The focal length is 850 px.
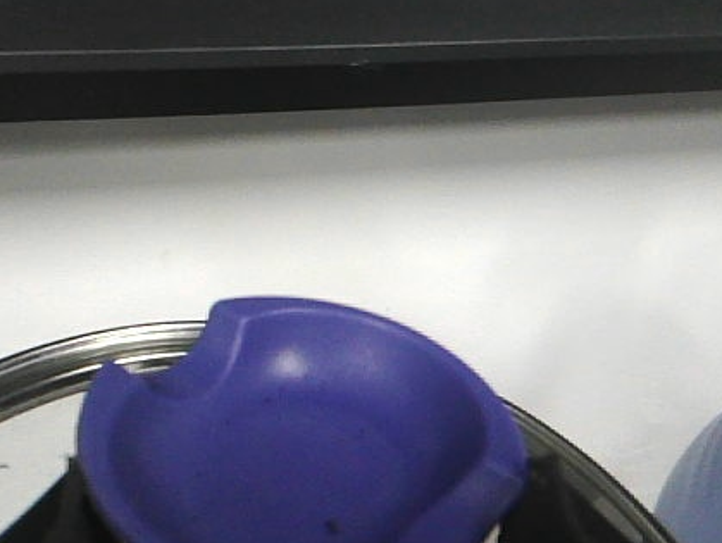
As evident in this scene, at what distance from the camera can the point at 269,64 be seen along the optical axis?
267mm

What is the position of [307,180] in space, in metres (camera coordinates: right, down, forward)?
(-0.023, -0.039, 0.363)

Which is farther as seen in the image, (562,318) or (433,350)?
(562,318)

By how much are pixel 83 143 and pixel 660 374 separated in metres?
0.326

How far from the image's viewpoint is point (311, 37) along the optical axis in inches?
10.73

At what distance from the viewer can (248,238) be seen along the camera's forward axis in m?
0.364

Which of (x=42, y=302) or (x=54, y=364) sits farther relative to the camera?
(x=42, y=302)

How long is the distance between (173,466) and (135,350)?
0.260ft

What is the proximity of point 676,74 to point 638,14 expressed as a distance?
2.9cm

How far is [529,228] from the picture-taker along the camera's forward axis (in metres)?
0.409

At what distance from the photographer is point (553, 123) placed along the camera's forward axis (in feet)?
1.282

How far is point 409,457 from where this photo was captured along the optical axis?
0.125 m

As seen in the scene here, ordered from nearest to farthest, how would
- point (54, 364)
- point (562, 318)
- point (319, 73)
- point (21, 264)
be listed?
point (54, 364), point (319, 73), point (21, 264), point (562, 318)

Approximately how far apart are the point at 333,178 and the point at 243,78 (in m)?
0.103

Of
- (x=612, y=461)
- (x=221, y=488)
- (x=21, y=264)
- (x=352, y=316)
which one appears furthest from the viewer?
(x=612, y=461)

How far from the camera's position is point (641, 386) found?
473mm

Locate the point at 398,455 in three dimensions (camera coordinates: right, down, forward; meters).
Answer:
(0.006, 0.027, 0.126)

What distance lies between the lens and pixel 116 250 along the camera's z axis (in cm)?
34.7

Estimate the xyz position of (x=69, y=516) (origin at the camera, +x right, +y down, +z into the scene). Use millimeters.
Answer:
(-32, 27, 91)

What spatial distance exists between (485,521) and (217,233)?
10.44 inches

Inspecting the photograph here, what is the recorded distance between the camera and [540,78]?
30.7 cm

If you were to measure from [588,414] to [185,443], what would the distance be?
383 millimetres

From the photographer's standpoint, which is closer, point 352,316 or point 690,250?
point 352,316
